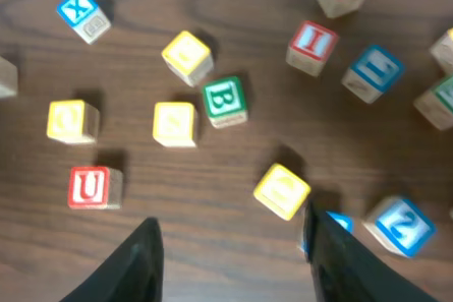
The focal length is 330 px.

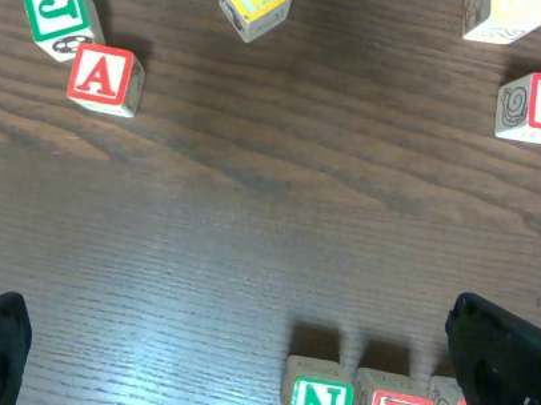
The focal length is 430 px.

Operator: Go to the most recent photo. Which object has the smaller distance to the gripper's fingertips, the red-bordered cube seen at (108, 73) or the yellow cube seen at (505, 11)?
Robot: The red-bordered cube
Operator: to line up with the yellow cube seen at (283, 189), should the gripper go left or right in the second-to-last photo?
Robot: Right
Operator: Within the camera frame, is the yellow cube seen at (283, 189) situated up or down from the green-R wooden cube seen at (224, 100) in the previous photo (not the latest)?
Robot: Down
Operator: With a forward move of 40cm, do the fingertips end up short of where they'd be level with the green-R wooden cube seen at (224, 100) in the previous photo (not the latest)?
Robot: Nope
